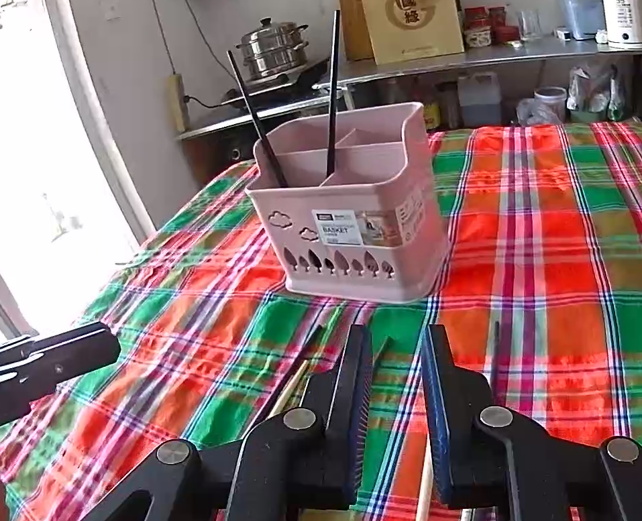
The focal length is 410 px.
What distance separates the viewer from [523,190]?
0.416m

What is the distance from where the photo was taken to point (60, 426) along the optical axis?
1.095 feet

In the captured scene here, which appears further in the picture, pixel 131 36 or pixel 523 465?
pixel 131 36

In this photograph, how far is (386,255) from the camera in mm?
319

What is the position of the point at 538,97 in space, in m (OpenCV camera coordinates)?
(0.774, -0.594, 1.266)

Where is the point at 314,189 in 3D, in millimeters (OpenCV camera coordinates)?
(-6, -53, 310)

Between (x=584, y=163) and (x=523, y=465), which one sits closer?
(x=523, y=465)

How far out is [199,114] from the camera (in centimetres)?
164.1

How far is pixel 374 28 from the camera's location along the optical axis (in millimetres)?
1229

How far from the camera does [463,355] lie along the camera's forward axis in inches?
10.52

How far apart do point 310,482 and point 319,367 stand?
24.4cm

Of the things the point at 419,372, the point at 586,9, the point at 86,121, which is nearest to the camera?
the point at 419,372

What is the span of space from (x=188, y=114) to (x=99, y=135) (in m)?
0.389

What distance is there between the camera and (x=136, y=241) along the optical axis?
153.0cm

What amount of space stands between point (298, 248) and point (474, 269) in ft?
0.504

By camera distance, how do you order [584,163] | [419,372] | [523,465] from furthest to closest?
1. [584,163]
2. [419,372]
3. [523,465]

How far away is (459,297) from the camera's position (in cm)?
31.5

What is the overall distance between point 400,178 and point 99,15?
1.479 metres

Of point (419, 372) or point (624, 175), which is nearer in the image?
point (419, 372)

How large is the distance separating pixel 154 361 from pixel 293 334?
5.83 inches

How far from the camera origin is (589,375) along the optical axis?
211 millimetres

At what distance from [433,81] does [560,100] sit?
0.488m

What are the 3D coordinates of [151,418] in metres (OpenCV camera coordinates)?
(-0.148, 0.134, 0.314)
